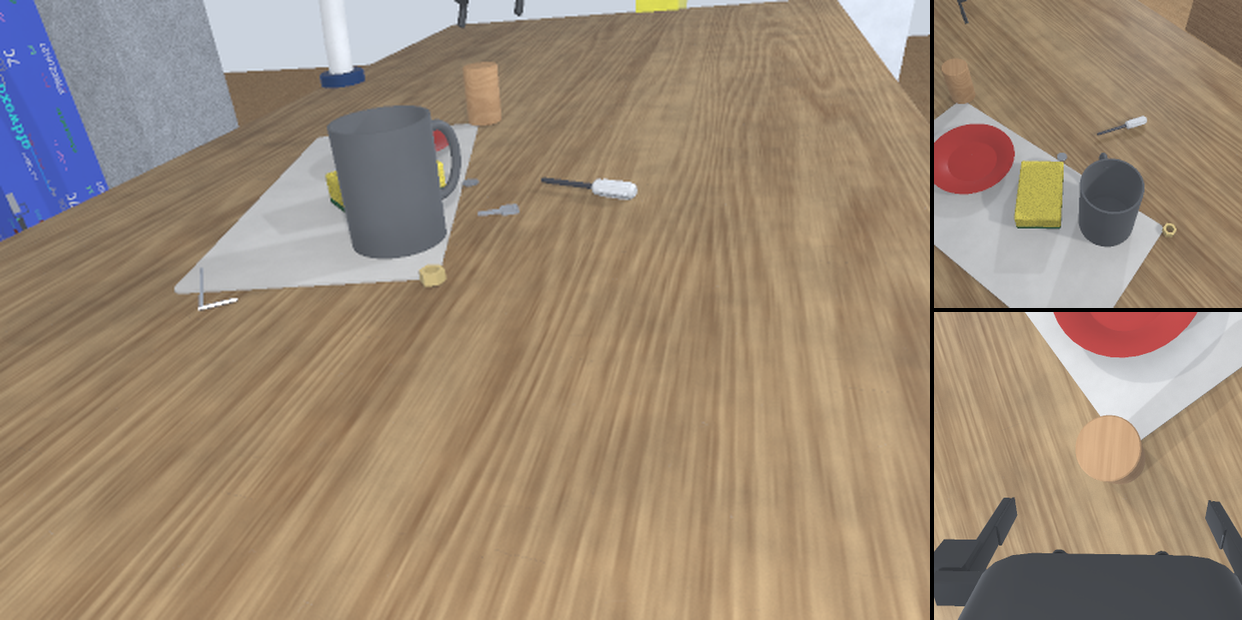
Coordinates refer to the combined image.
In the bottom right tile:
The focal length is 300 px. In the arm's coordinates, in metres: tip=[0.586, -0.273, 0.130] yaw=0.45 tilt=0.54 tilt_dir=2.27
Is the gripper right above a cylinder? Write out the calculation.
Cylinder: at (1110, 450)
Where the gripper would land: (1131, 500)
Error right in the image ≈ -0.008 m
Error up in the image ≈ 0.038 m
Image right, in the arm's axes = (cos(yaw), sin(yaw)) = (cos(0.45), sin(0.45)) = (0.900, 0.435)
Image up, in the arm's axes = (-sin(yaw), cos(yaw)) = (-0.435, 0.900)
Move = error right × image right + error up × image up = -0.008 × (0.900, 0.435) + 0.038 × (-0.435, 0.900) = (-0.024, 0.031) m
New position = tip + move = (0.586, -0.273) + (-0.024, 0.031) = (0.562, -0.242) m
Length of the move = √((-0.024)² + 0.031²) = 0.039 m
Lined up (within 0.02 m)? 0.039 ≥ 0.02, so no
